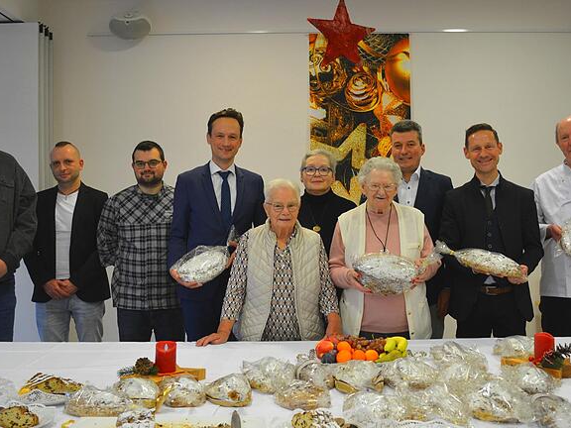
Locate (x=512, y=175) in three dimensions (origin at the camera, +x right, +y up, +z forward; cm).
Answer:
(220, 37, 563)

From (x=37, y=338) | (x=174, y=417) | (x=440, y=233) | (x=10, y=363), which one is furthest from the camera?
(x=37, y=338)

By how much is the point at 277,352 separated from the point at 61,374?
925 mm

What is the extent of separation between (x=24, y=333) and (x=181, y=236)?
2571mm

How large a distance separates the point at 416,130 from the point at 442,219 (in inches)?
24.2

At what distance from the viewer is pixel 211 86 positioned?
5566 mm

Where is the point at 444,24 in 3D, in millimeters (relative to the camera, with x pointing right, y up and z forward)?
(1527, 1821, 5559)

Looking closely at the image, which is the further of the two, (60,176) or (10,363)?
(60,176)

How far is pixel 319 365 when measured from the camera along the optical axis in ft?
7.44

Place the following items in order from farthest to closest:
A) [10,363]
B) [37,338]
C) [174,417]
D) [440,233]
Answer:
1. [37,338]
2. [440,233]
3. [10,363]
4. [174,417]

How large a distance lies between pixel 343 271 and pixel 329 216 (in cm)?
60

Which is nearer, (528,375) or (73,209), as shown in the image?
(528,375)

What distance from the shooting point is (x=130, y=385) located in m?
2.06

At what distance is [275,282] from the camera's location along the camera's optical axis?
2977mm

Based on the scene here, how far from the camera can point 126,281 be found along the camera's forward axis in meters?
3.75

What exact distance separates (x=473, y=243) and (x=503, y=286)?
0.29 meters

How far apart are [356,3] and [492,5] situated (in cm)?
132

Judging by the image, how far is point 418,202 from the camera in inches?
144

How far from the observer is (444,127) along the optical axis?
5.56 meters

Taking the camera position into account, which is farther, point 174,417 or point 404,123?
point 404,123

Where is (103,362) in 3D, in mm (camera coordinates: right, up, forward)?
(-795, -648, 2547)

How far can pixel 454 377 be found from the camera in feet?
6.88

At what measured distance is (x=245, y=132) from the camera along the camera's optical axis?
18.2 ft
